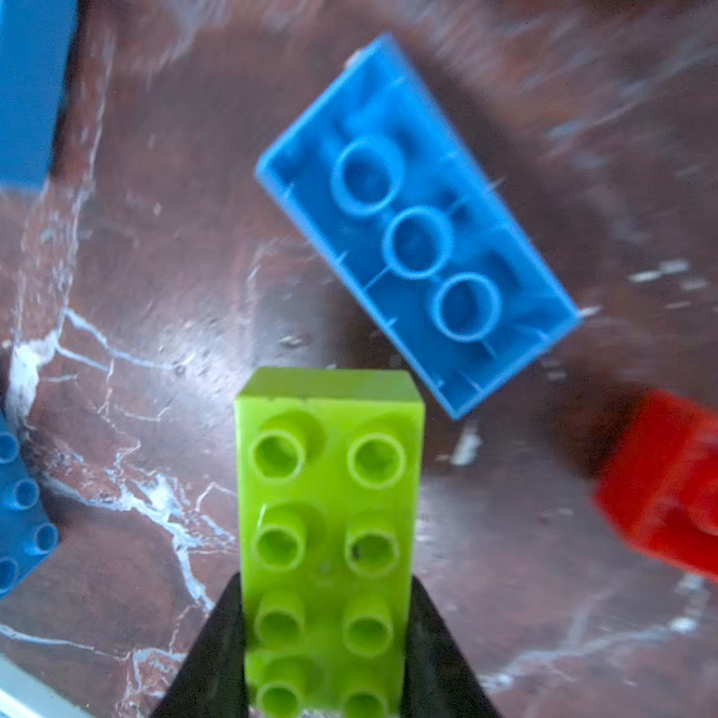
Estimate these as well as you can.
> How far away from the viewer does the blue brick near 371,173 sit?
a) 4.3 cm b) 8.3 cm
b
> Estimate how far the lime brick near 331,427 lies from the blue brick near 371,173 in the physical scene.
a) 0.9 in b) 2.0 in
b
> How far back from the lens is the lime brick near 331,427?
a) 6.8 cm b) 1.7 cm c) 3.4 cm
a
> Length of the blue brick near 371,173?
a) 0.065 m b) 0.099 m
a
